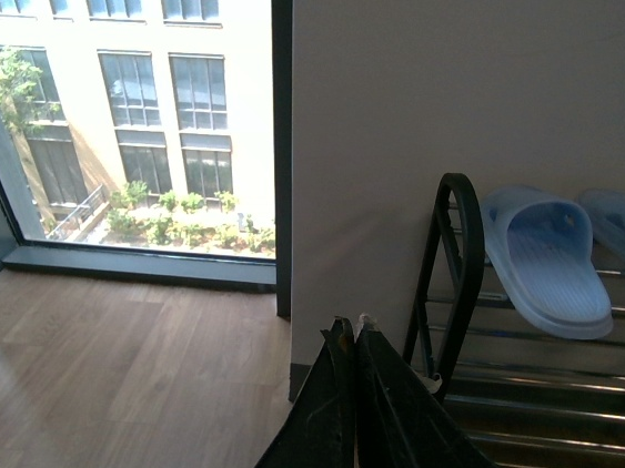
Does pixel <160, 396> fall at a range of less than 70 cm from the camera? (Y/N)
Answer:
N.
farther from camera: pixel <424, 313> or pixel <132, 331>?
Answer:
pixel <132, 331>
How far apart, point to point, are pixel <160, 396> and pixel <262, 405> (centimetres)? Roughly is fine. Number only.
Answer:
21
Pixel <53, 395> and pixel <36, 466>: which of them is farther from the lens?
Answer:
pixel <53, 395>
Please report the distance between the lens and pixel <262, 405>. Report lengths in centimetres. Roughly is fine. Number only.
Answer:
88
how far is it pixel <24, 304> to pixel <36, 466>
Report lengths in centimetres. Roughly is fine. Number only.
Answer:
49
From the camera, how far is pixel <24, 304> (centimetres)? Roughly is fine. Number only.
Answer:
113
